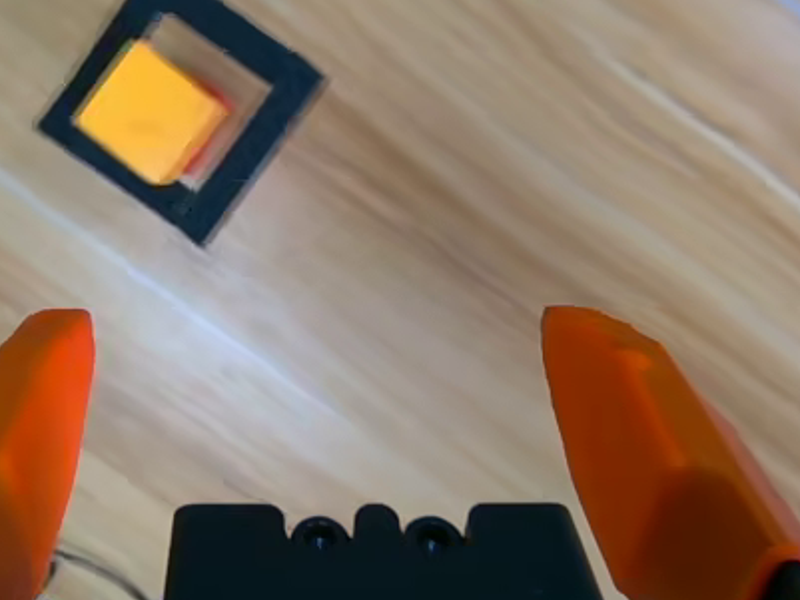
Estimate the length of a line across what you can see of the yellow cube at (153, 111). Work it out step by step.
Physical size ≈ 4.2 cm
Edge pixels: (118, 158), (185, 71)
Apparent size = √((185 - 118)² + (158 - 71)²) = 110 px
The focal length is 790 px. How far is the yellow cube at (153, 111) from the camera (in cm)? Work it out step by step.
Depth = focal length · physical size / apparent size = 790 · 4.2 / 110 = 30.2 cm
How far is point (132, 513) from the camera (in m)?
0.404
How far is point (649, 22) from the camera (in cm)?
36.5
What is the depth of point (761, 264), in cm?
37.6
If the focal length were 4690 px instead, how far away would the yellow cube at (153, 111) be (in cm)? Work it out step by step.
Depth = focal length · physical size / apparent size = 4690 · 4.2 / 110 = 179.1 cm
